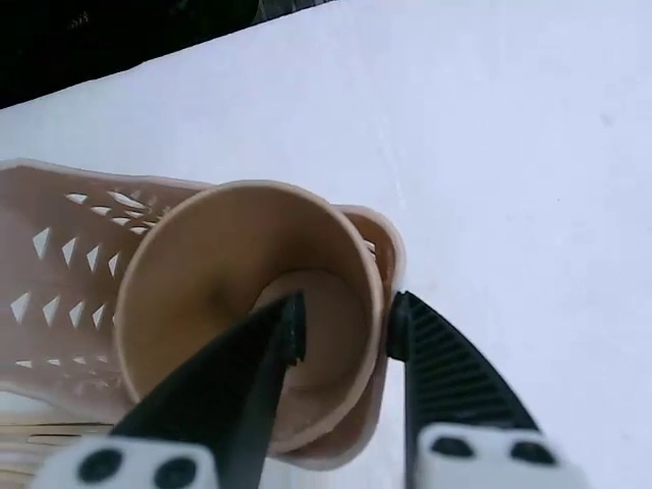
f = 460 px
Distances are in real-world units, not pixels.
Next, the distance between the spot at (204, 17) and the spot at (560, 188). Close to 62.7cm.
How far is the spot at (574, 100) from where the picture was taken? Roughly 29.9cm.
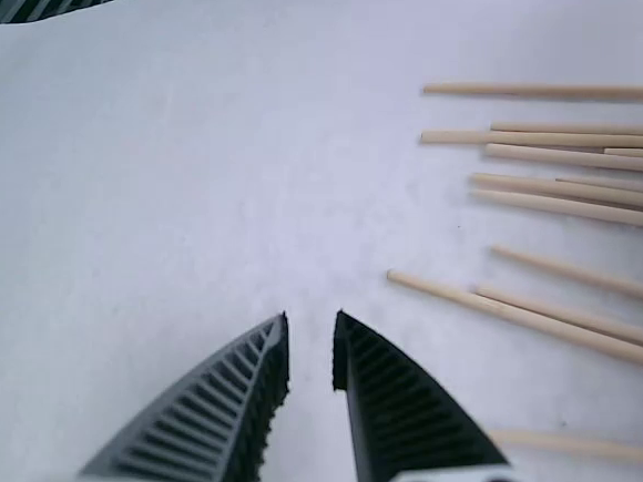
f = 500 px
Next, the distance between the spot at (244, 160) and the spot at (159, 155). Close to 6.2cm.
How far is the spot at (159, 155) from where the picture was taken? Roughly 31.5cm.
